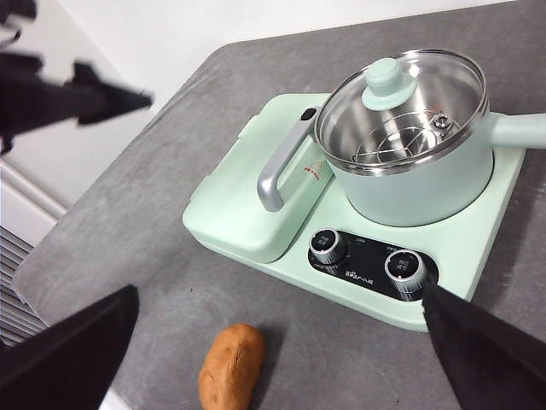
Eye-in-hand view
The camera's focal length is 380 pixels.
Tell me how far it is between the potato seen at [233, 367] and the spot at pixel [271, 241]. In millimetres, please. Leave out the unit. 132
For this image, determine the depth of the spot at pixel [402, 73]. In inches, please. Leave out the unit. 13
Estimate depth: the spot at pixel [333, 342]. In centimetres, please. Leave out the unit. 40
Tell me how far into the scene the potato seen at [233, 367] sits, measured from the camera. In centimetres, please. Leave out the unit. 38
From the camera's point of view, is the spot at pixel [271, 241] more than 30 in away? Nope.
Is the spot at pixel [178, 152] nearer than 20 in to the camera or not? Nope.
